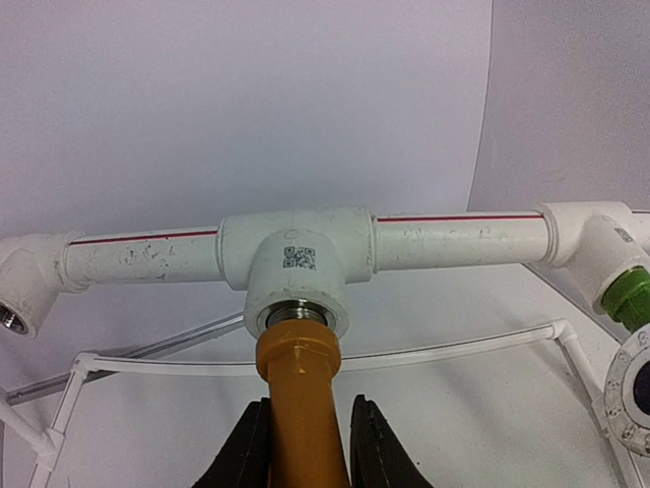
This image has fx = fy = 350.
Robot, how far up or down in your own frame do you need to shift to line up with the pipe at (470,239)? Answer: 0.027m up.
Along the approach direction, how far is the white tee fitting at (592,239) past the fingertips? Answer: 0.052m.
Determine the axial distance between the fingertips and the pipe at (470,239). Answer: 0.064m.
Should you shift left or right to be lined up with the pipe at (470,239)? Answer: Right.
Tell me whether the hand should shift up or down, as the wrist camera sees it, to point at the white tee fitting at (592,239). Answer: Up.
Say whether the white tee fitting at (592,239) is left of the gripper. Reply YES or NO. Answer: NO.
